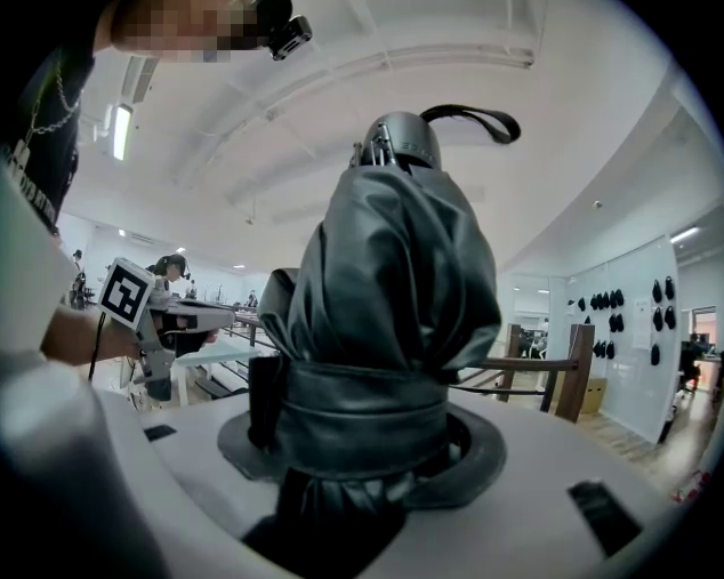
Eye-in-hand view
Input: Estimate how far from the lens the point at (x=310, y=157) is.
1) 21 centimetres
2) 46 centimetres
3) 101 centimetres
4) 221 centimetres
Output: 4
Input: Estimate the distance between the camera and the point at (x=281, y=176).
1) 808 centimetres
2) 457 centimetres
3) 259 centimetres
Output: 3
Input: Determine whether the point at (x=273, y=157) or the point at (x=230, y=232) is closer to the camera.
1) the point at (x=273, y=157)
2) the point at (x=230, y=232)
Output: 1
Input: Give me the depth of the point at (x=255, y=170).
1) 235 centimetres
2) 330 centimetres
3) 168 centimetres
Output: 1
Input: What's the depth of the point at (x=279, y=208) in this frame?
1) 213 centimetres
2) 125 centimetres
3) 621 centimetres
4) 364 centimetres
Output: 4
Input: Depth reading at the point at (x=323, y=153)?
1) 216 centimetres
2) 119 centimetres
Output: 1
